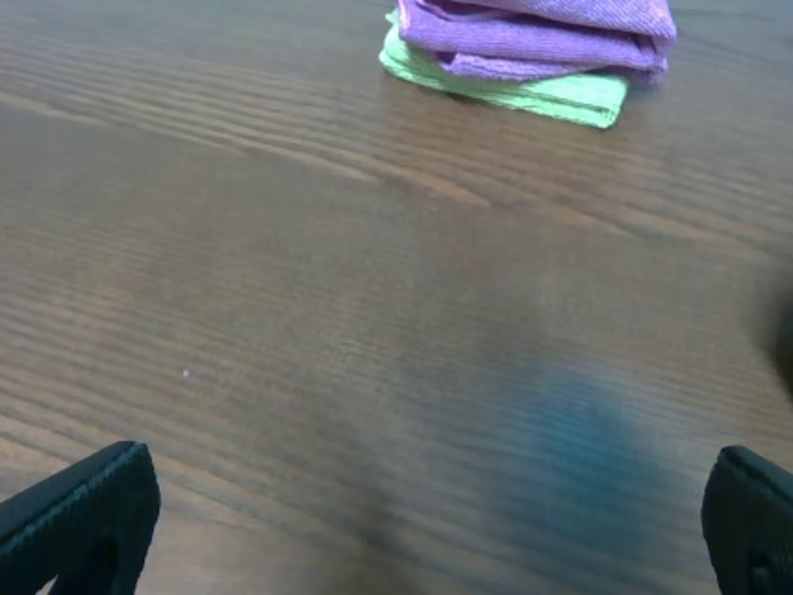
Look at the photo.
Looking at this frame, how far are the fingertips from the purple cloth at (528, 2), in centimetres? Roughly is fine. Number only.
27
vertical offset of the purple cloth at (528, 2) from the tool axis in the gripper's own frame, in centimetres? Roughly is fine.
up 6
